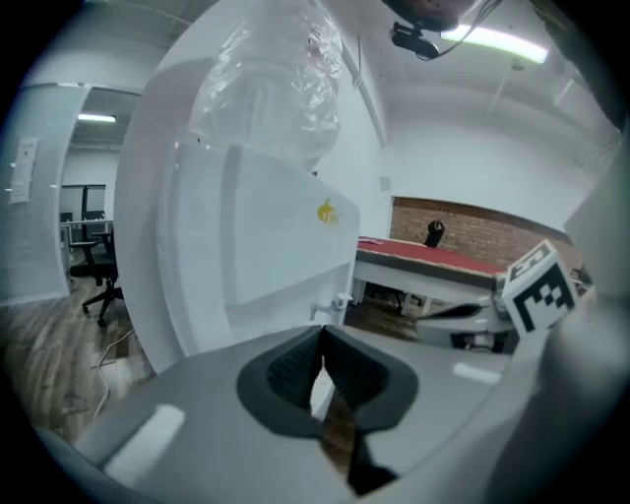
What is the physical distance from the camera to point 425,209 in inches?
67.07

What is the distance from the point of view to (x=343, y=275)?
0.30 meters

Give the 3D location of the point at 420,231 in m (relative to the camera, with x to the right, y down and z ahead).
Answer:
(1.420, -0.289, 1.786)

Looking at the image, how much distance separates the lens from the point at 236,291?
3.66 inches

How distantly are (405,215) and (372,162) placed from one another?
93.0cm

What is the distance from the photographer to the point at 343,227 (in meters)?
0.21

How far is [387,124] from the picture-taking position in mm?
1566

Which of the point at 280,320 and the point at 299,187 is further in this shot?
the point at 280,320

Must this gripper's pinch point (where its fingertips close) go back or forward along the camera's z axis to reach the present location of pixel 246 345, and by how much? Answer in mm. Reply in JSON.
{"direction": "back", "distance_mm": 35}

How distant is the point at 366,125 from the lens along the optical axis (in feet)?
3.46

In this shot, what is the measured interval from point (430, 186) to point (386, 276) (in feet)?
6.52

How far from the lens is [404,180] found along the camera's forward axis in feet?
5.52

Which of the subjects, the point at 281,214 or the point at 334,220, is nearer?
the point at 281,214

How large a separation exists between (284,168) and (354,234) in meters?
0.19

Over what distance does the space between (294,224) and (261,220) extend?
34 millimetres

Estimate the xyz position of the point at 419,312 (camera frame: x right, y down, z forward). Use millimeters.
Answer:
(1062, 618, 1298)

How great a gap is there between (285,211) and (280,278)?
56mm

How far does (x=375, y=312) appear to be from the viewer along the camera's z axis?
131.7 centimetres

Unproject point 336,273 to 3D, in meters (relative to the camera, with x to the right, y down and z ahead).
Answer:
(0.038, 0.040, 0.290)

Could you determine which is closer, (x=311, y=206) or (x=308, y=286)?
(x=311, y=206)

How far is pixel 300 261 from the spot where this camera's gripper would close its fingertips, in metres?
0.06

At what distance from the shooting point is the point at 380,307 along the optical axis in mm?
1394

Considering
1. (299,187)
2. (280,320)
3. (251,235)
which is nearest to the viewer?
(251,235)

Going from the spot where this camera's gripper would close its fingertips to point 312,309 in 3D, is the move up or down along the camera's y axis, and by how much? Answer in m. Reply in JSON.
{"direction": "down", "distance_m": 0.045}

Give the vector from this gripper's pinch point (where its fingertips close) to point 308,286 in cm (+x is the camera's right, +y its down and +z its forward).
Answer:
(-2.1, -0.2, 11.2)

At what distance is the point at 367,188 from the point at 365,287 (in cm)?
116.4

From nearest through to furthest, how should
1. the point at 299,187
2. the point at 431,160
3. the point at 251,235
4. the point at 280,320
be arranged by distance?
the point at 251,235 → the point at 299,187 → the point at 280,320 → the point at 431,160
